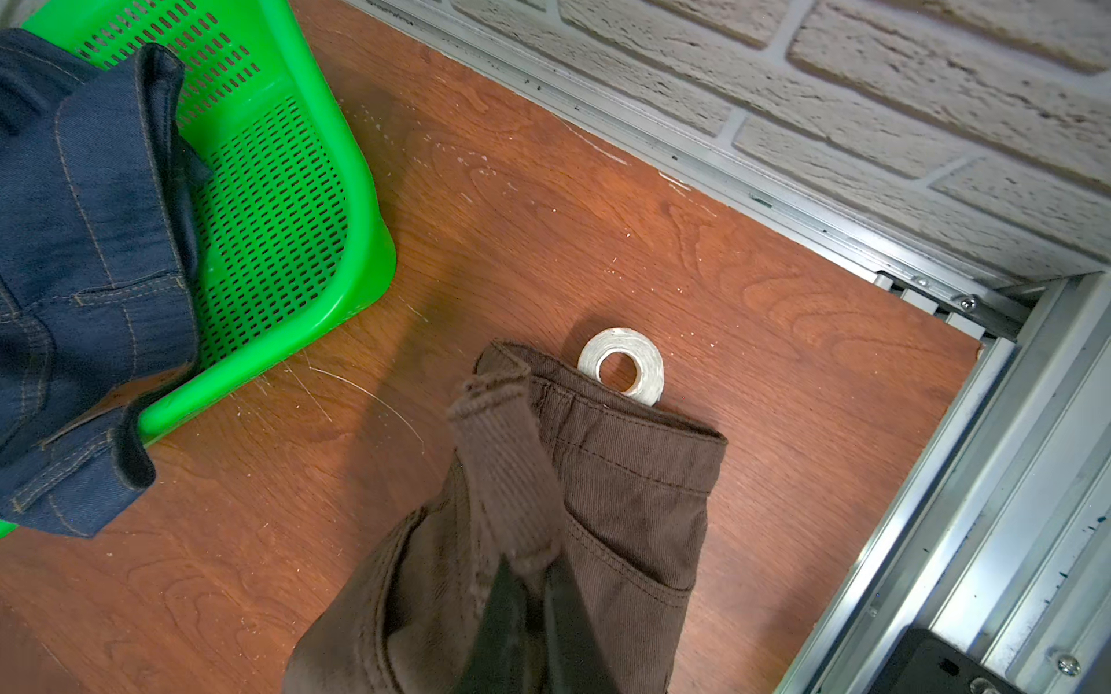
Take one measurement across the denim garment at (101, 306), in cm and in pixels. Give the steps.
Physical span ~ 23.6 cm
Endpoints: (101, 71), (101, 527)
Span in the image = 527 - 71 = 456 px
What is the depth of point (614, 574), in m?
0.24
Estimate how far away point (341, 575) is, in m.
0.30
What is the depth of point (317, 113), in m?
0.21
